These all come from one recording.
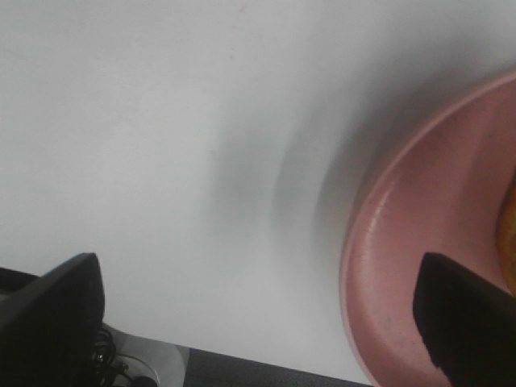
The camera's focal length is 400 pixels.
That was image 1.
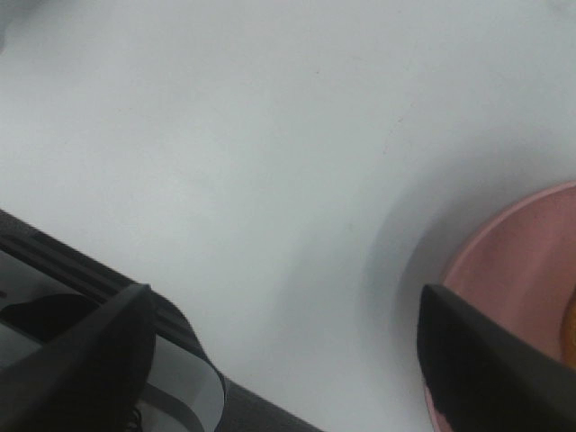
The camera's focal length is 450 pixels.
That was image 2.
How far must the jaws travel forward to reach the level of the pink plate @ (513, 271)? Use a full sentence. The remaining forward travel before the fingers are even with the pink plate @ (513, 271) is 12.5 cm.
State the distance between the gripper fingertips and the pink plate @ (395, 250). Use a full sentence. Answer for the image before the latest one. Measured at the fingertips, my distance to the pink plate @ (395, 250) is 12.6 cm.
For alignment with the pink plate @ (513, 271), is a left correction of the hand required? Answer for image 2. No
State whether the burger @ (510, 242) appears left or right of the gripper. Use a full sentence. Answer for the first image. To bring the tool in line with the burger @ (510, 242), nudge it right.
